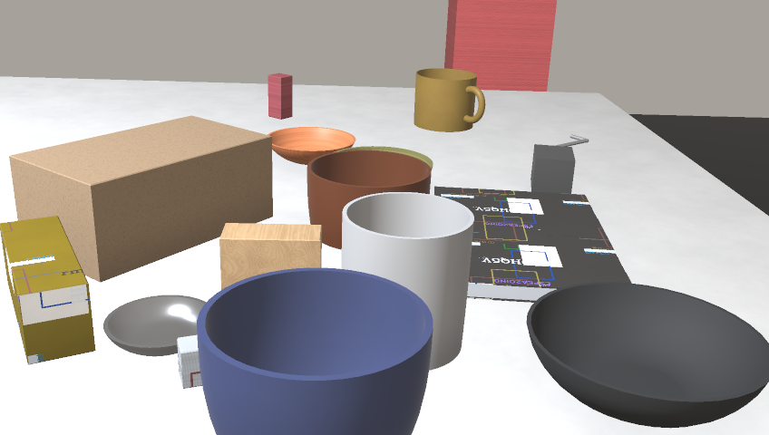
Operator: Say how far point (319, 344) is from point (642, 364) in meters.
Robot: 0.23 metres
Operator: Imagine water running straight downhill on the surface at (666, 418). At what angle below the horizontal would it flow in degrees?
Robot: 57°
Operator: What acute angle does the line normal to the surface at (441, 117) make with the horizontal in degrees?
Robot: 1°
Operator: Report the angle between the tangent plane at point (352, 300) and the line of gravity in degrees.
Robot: 2°
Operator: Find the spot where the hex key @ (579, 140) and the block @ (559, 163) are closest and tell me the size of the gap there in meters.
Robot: 0.13 metres
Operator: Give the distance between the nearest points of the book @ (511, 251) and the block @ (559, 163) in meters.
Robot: 0.03 metres
